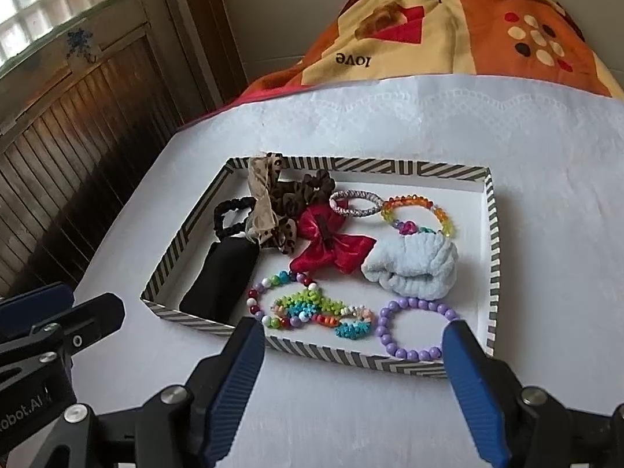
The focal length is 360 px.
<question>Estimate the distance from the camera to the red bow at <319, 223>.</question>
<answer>14.4 inches</answer>
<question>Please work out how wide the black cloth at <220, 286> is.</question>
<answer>1.9 inches</answer>
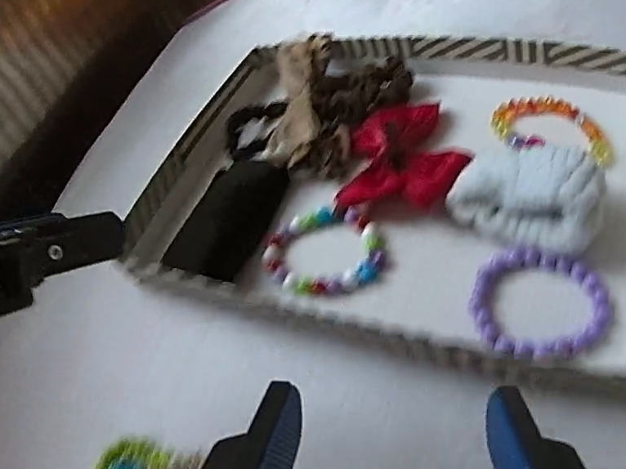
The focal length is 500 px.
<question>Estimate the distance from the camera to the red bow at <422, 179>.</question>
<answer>10.8 inches</answer>
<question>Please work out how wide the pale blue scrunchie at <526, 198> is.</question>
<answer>2.1 inches</answer>
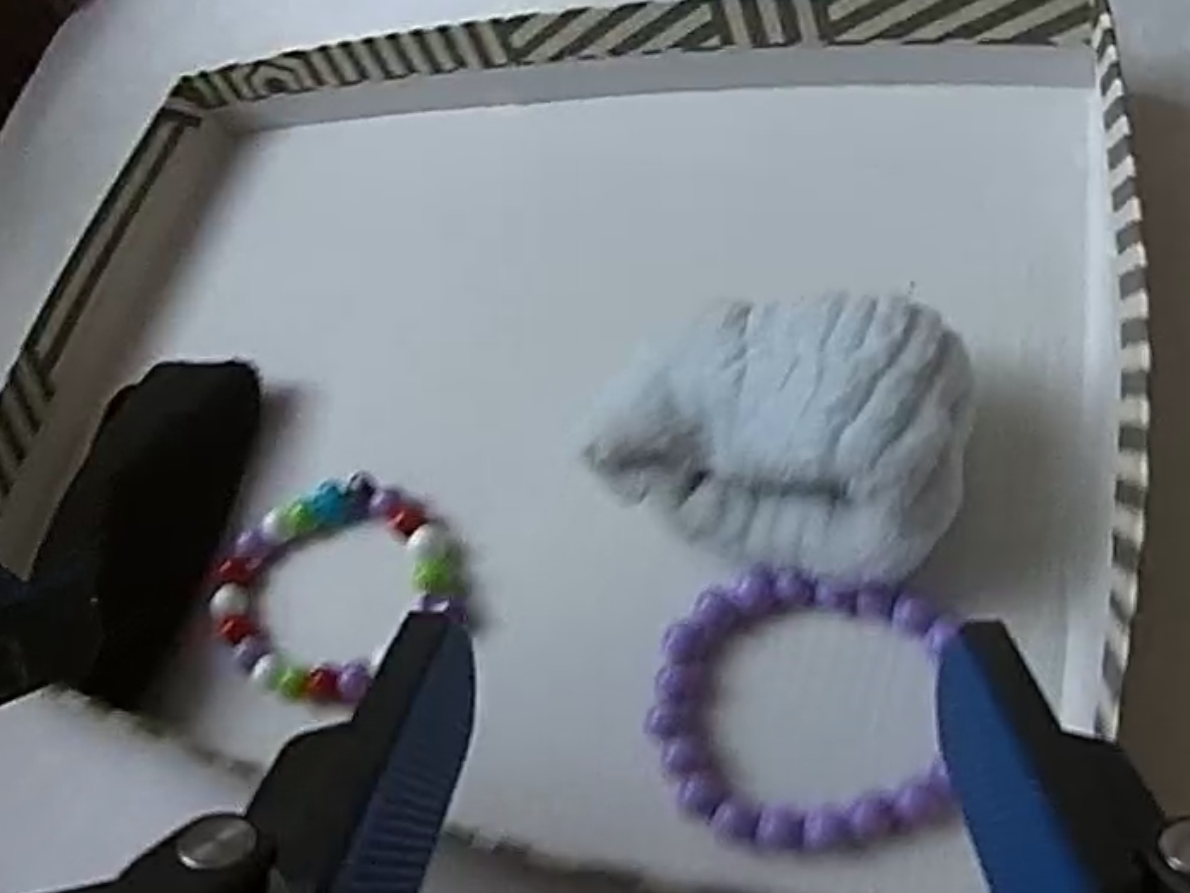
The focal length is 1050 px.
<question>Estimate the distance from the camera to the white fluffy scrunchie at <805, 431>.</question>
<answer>7.8 inches</answer>
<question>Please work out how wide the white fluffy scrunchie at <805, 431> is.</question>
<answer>2.1 inches</answer>
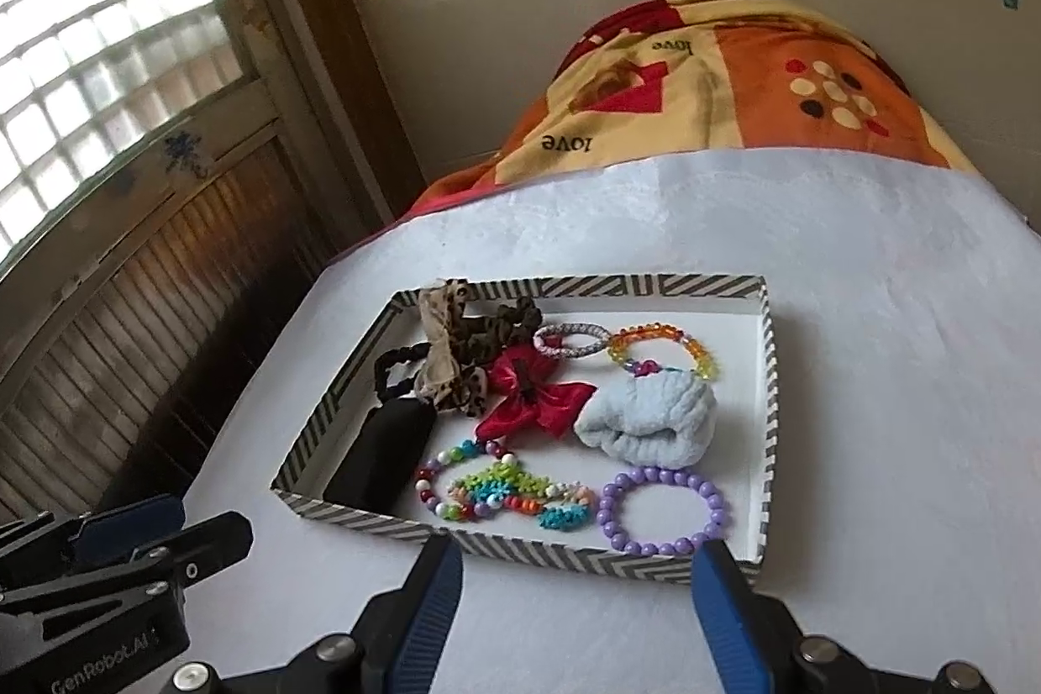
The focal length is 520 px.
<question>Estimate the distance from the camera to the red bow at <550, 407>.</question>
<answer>12.8 inches</answer>
